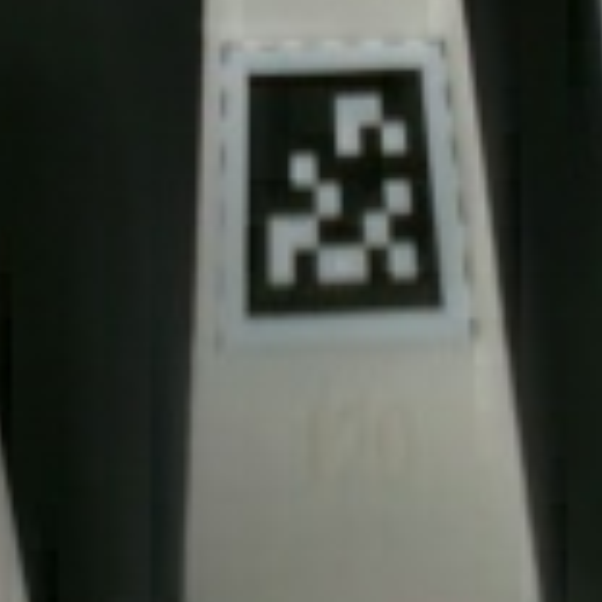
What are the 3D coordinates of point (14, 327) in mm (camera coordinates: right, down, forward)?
(-62, 3, 198)

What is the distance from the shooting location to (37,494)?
7.96 inches

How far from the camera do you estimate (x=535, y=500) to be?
8.18 inches

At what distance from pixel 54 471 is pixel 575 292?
11.7 centimetres

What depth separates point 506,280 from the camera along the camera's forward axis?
0.203 m

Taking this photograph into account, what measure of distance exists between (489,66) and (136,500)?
0.094 meters

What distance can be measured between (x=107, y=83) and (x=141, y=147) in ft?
0.035

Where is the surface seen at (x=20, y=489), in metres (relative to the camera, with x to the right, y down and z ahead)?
(-0.061, 0.023, 0.202)

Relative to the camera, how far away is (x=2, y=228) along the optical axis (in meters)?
0.196

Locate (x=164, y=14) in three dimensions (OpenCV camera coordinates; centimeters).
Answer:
(-2.9, -3.4, 19.3)

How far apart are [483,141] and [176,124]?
6.7 cm

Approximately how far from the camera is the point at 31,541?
0.203m

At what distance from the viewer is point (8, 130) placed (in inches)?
7.64

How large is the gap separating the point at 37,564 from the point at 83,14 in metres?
0.069

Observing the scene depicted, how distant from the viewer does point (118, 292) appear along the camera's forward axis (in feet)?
0.652

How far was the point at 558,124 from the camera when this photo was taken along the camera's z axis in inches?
7.87

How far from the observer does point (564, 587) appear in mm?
210

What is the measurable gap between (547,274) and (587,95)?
0.024 m
